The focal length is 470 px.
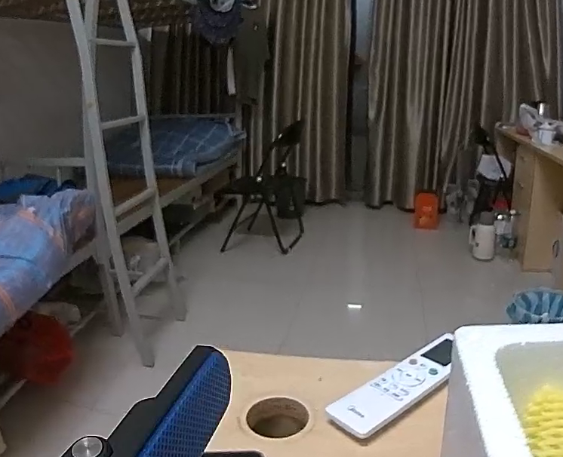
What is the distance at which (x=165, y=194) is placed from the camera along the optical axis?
2425mm

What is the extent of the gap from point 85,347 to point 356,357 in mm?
1134

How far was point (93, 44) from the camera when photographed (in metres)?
1.512

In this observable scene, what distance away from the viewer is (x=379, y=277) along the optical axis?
7.892 feet

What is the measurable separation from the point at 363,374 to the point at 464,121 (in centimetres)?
319.0

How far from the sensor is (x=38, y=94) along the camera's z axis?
2482mm

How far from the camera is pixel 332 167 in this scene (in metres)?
3.591

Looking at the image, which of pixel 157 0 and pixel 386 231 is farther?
pixel 386 231

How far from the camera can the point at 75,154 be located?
9.557 feet

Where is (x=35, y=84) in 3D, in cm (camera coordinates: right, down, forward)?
(-155.1, -82.0, 244.5)

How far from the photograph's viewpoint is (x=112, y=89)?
3.230m

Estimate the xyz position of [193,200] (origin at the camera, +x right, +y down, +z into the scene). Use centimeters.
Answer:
(-59.7, -18.3, 309.4)

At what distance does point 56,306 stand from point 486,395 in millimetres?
1993

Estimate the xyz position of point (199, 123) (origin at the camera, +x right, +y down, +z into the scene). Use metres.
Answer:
(-0.629, -0.756, 3.356)

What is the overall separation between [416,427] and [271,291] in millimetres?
1938

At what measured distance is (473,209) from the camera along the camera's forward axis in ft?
9.599

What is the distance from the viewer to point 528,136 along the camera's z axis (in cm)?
245.7

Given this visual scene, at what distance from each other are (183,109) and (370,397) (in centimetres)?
364.3

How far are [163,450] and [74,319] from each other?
78.06 inches

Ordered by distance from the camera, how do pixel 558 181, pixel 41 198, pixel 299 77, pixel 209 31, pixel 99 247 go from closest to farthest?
pixel 41 198 → pixel 99 247 → pixel 558 181 → pixel 209 31 → pixel 299 77

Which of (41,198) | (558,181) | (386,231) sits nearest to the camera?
(41,198)

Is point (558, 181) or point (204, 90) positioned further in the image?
point (204, 90)

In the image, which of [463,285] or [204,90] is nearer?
[463,285]
